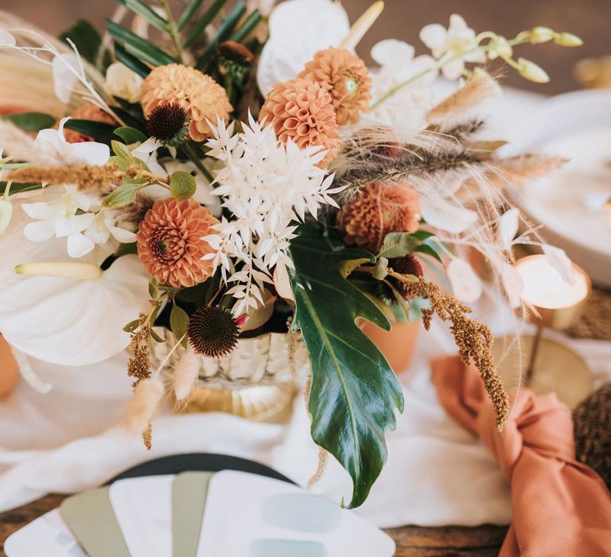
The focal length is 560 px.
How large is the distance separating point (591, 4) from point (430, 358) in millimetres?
1672

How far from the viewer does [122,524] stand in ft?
1.43

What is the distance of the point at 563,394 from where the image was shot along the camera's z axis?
577 millimetres

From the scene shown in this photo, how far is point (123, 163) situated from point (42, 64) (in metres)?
0.23

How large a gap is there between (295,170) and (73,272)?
0.55 ft

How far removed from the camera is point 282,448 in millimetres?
507

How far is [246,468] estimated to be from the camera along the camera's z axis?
49 cm

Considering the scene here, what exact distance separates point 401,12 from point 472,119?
4.72 feet

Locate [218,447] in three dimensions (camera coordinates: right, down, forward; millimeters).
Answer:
(-80, 156, 514)

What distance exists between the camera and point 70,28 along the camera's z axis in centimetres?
59

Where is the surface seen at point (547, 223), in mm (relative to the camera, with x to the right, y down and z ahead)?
(269, -61, 619)

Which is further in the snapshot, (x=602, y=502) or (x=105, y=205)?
(x=602, y=502)

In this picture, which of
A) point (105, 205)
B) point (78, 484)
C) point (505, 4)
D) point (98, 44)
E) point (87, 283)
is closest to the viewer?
point (105, 205)

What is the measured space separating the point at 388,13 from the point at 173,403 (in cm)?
153

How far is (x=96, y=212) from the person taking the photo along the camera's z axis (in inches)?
15.3

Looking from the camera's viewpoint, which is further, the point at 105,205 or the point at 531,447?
the point at 531,447

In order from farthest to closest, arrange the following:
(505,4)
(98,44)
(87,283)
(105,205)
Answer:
(505,4) > (98,44) > (87,283) > (105,205)

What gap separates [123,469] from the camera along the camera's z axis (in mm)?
496

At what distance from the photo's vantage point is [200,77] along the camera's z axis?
0.40m

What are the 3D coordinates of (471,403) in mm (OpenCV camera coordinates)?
(162, 122, 544)

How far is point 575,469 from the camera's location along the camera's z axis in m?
0.47

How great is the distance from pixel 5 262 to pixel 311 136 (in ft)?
0.78

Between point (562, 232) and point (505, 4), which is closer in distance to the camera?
point (562, 232)
